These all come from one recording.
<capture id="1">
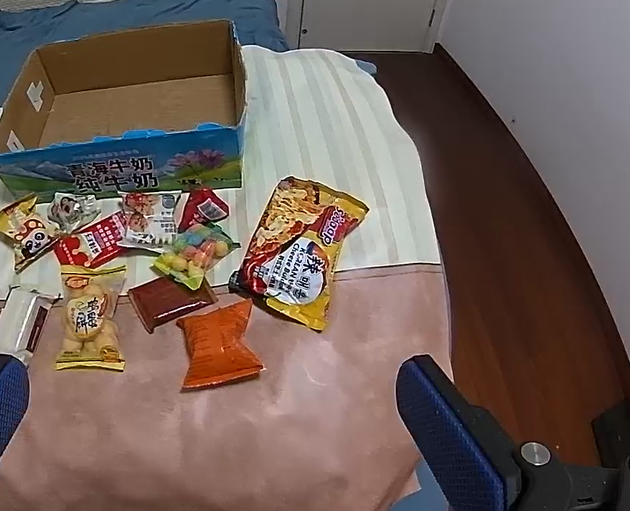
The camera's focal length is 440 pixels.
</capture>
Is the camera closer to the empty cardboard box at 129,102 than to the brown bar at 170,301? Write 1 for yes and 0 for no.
0
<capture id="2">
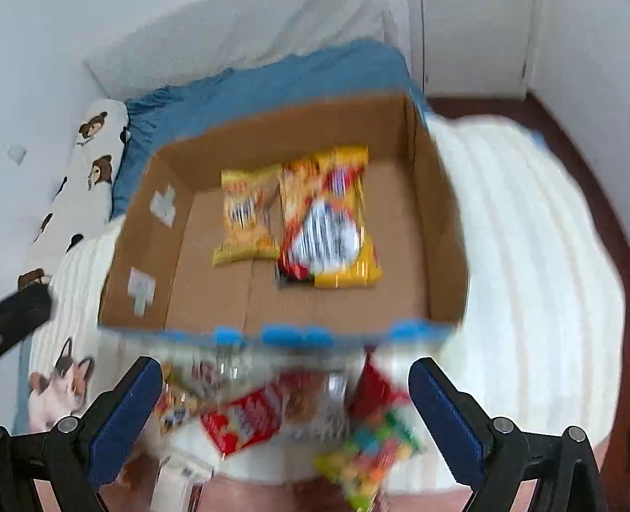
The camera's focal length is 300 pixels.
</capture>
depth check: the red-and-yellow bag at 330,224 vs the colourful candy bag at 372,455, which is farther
the red-and-yellow bag
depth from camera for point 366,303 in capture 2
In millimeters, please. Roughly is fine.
roughly 301 millimeters
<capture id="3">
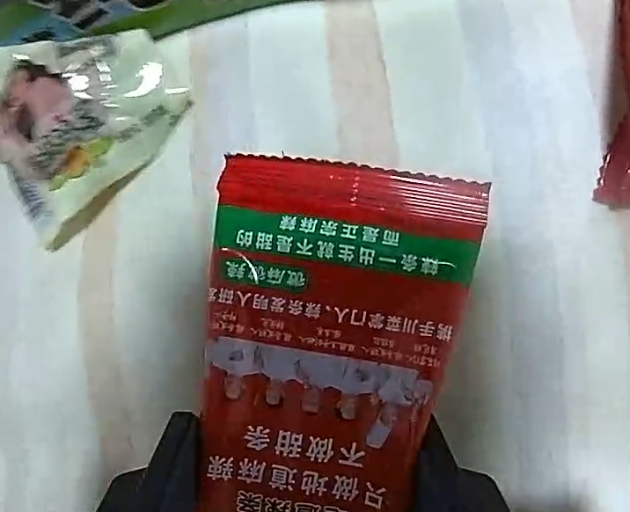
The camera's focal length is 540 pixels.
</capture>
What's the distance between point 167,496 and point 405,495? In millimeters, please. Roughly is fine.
roughly 44 millimeters
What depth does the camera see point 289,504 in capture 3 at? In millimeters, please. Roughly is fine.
roughly 97 millimeters
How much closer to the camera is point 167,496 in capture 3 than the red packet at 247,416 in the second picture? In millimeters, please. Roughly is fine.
194 millimeters
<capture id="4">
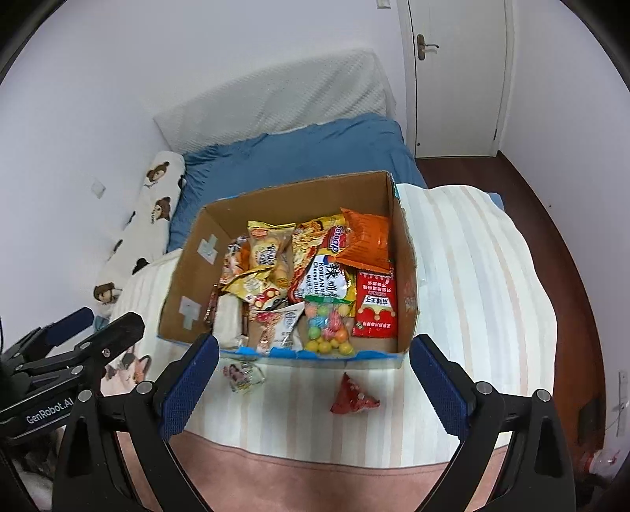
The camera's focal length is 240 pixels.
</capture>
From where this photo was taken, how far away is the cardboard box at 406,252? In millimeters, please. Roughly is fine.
roughly 266 millimeters
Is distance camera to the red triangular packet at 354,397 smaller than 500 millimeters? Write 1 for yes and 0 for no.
1
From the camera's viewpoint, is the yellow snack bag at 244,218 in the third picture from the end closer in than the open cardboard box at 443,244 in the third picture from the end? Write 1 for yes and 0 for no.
0
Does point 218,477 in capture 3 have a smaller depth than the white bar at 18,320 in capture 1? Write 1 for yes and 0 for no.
1
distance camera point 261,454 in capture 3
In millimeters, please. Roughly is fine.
roughly 97 millimeters
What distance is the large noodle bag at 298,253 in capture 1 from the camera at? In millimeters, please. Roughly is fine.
roughly 523 millimeters
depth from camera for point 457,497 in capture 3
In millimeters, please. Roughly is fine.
roughly 83 millimeters
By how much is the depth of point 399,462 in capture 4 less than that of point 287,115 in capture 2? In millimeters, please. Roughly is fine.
103 millimeters
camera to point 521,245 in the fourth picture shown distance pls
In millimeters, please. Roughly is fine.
roughly 288 millimeters
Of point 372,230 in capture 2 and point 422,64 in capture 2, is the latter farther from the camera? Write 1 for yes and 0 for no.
1
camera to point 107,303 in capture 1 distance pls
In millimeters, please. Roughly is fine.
roughly 483 millimeters
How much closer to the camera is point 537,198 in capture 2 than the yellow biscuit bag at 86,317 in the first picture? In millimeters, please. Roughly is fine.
172 millimeters
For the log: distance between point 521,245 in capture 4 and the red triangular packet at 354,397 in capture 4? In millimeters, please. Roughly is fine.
roughly 351 millimeters
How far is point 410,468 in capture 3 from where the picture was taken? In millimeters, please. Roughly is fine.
roughly 95 millimeters
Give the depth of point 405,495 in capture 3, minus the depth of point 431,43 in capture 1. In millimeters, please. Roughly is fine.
-2194 millimeters
